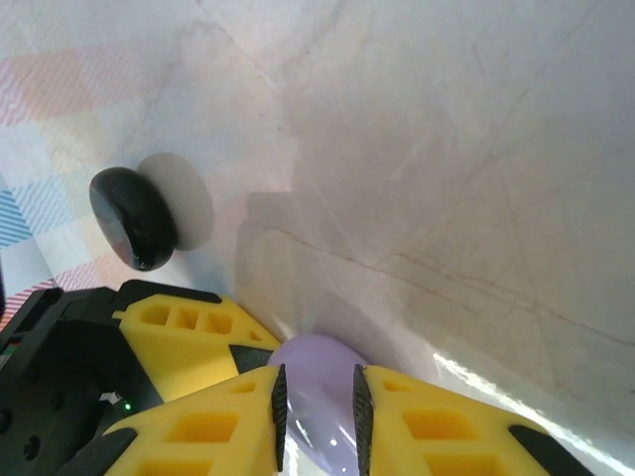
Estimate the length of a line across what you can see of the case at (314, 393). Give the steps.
Physical size ~ 3.5 cm
Opposite edges: (308, 456), (320, 336)
Size in the image = sqrt((320 - 308)**2 + (456 - 336)**2) = 121 px
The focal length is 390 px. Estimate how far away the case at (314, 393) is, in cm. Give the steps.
Depth = focal length * physical size / size in the image = 390 * 3.5 / 121 = 11.3 cm
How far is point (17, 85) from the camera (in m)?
0.26
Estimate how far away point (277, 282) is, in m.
0.13
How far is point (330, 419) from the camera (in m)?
0.10
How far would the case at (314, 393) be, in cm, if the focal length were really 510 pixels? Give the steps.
Depth = focal length * physical size / size in the image = 510 * 3.5 / 121 = 14.8 cm
